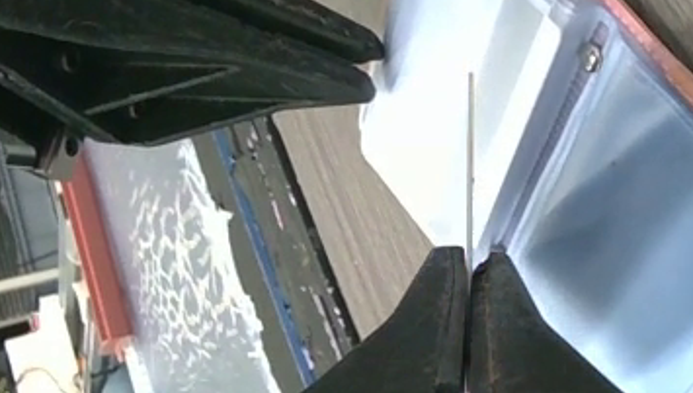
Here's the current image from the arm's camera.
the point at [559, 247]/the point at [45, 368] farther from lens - The point at [45, 368]
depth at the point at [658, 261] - 17.2 cm
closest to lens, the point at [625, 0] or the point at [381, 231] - The point at [625, 0]
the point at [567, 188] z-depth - 19.6 cm
